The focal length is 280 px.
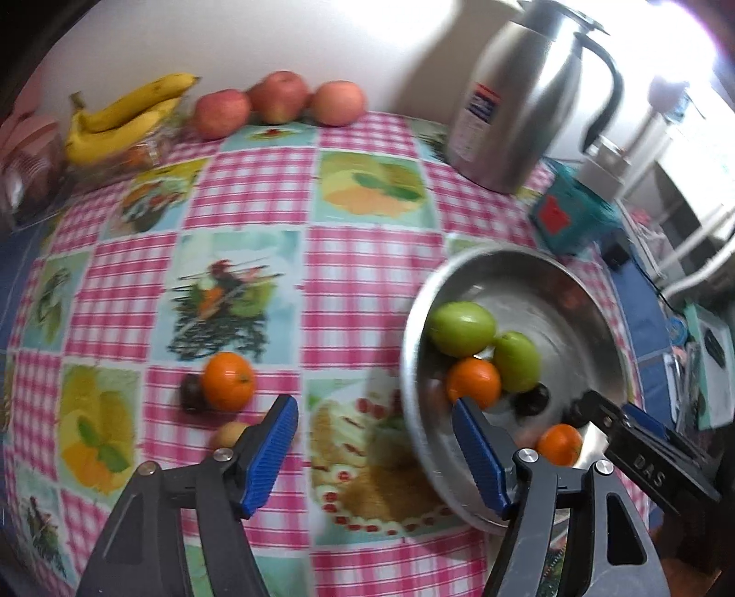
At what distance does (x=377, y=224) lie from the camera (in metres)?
0.24

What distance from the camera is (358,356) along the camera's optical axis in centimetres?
19.2

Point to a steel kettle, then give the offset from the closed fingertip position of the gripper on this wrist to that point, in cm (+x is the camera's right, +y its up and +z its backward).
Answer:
[519,106], offset (15.0, 25.6, -6.3)

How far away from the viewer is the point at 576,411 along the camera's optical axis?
18.3cm

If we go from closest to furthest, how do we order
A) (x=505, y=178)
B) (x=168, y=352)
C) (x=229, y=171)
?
(x=168, y=352)
(x=229, y=171)
(x=505, y=178)

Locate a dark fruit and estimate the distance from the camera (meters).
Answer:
[190, 392], 0.142 meters

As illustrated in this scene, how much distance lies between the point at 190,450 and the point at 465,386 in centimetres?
18.6

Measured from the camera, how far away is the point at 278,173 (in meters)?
0.25

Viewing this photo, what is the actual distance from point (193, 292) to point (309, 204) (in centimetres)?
12.7

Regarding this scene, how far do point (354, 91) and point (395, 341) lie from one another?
30.9cm

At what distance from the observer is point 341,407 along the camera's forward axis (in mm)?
177

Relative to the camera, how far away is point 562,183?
223mm

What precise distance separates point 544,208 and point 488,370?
0.744 ft

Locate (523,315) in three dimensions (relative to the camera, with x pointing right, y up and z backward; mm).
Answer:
(137, 7, -230)

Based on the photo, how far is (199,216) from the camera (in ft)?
0.70

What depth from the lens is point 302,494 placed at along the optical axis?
15.0cm

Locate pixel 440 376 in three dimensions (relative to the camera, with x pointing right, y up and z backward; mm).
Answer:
(48, -37, -194)

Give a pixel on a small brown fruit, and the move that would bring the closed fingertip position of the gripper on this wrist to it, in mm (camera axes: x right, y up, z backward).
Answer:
(229, 434), offset (-82, -29, -8)

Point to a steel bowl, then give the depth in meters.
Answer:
[413, 321], 0.173 meters

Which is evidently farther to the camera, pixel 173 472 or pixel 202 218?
pixel 202 218
